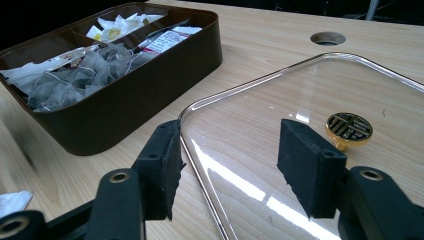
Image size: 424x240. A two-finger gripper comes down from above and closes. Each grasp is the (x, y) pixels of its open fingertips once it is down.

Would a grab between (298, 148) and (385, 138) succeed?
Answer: Yes

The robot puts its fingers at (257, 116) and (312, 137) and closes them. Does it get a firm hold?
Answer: No

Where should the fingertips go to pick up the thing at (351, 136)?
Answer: [[309, 132], [379, 157]]

